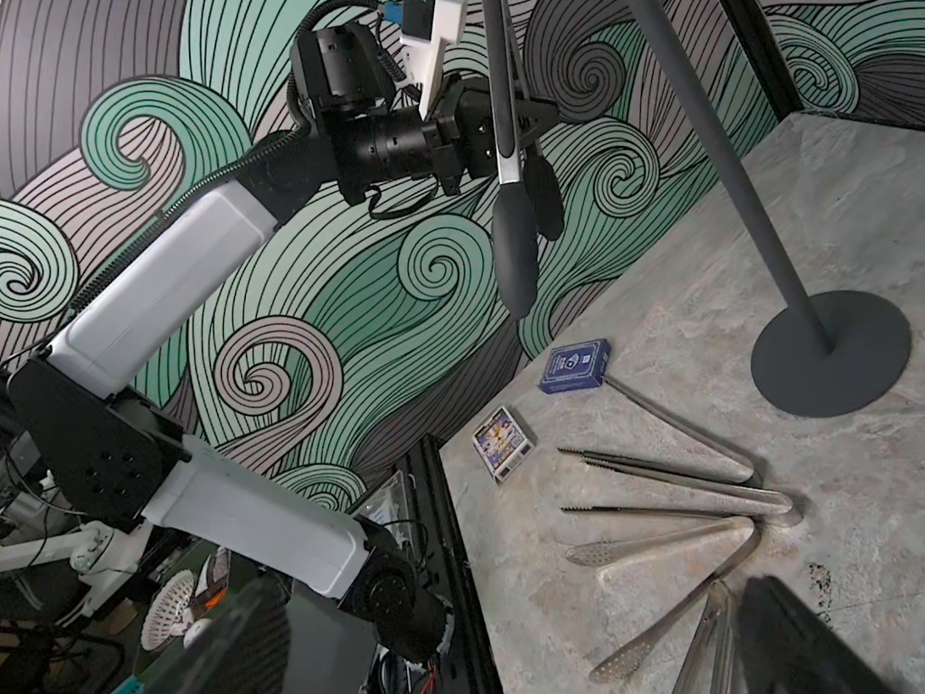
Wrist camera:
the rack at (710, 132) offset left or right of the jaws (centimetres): right 15.8
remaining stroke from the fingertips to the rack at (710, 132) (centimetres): 38.0
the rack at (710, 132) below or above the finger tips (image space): above
